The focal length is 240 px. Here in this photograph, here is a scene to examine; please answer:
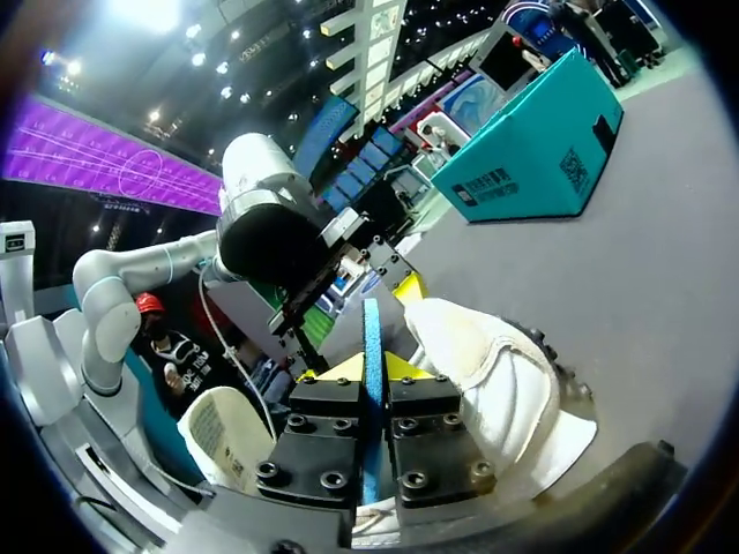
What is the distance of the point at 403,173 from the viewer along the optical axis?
7629mm

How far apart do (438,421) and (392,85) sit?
9686mm

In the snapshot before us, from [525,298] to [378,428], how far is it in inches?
8.00

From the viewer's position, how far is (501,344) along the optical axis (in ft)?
0.256

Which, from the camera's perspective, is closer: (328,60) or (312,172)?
(328,60)

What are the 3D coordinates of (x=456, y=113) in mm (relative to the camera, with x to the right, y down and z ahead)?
(2698, -5012, 6639)

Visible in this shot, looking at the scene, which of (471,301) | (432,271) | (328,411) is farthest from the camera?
(432,271)

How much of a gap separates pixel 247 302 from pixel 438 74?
9.749 m

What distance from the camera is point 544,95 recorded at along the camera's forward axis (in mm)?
182

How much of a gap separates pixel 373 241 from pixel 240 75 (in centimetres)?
672.3

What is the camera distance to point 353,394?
0.077 metres

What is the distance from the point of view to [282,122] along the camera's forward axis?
630.0cm

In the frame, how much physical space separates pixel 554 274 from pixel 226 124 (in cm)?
730.0

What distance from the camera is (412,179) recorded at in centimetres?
767.6

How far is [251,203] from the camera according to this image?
0.150m

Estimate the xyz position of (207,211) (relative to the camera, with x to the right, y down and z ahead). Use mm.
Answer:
(-5621, -1805, 6692)

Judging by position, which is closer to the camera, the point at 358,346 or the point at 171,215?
the point at 358,346

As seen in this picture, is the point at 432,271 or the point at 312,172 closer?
the point at 432,271

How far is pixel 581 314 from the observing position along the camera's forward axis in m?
0.135

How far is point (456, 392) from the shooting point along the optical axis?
0.246 ft

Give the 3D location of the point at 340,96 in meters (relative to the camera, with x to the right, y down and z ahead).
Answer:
(-1.158, -5.638, 6.700)

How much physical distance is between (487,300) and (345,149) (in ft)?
27.086

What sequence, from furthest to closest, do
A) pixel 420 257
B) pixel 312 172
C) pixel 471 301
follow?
pixel 312 172 > pixel 420 257 > pixel 471 301
